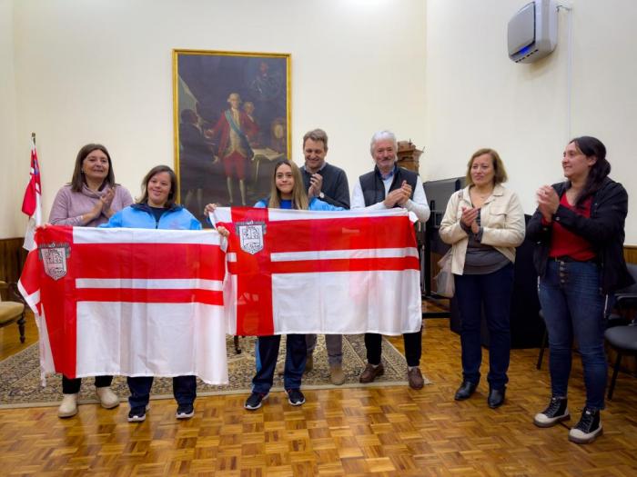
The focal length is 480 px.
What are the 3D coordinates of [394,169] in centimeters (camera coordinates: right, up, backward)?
(50, 46, -317)

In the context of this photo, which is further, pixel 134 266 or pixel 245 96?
pixel 245 96

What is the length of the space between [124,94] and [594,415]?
649 centimetres

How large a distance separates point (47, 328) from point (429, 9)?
21.7 ft

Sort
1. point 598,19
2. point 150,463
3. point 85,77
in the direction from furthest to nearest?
point 85,77 → point 598,19 → point 150,463

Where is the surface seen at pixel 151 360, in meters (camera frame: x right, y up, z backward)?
(-0.91, -0.67, -2.61)

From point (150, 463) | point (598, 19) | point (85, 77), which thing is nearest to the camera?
point (150, 463)

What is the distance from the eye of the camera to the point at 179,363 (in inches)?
103

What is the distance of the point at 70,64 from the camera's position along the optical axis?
6441 millimetres

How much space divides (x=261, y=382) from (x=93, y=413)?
3.26 feet

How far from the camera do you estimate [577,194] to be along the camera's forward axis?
2420 millimetres

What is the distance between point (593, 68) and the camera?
3.74 metres

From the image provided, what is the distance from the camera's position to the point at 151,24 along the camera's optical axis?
6559mm

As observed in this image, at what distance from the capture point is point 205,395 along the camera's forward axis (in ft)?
10.1

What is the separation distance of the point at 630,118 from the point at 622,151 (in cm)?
23

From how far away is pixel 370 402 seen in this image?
2908 mm

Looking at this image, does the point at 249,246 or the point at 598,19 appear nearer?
the point at 249,246

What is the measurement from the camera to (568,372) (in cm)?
254

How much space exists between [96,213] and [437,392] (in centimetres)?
240

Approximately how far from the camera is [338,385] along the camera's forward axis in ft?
10.5

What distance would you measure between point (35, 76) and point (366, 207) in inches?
221

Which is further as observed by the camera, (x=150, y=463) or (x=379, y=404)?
(x=379, y=404)

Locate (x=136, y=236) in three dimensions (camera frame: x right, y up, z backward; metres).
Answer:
(-1.01, 0.01, -2.64)
